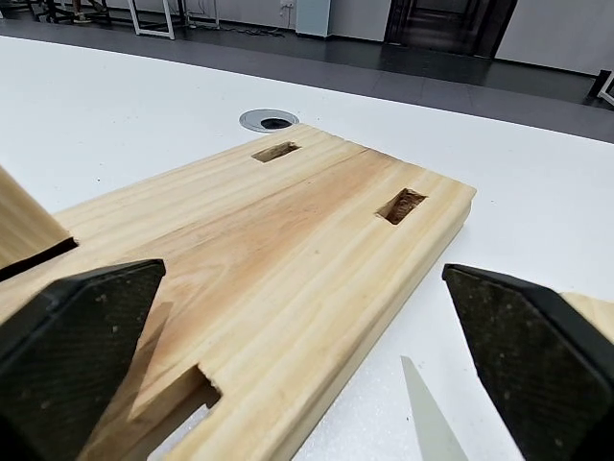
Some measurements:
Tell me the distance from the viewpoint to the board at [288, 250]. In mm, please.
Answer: about 131 mm
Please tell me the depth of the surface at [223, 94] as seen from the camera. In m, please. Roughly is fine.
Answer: about 0.33 m
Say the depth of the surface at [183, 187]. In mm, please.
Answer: about 163 mm
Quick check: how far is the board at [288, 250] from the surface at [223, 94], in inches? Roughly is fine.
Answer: about 11 in
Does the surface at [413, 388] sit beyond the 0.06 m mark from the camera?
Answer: yes
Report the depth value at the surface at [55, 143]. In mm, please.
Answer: about 226 mm
